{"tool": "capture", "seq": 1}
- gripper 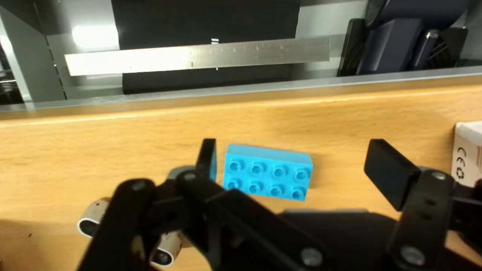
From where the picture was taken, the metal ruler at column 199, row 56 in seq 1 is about 30.7 centimetres away.
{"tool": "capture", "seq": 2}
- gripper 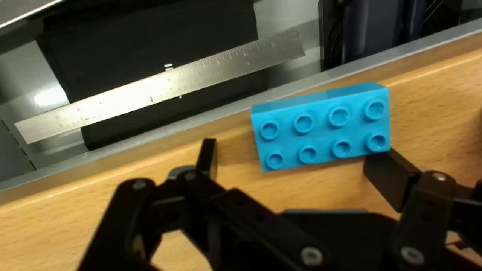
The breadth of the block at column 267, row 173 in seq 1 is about 3.8 centimetres.
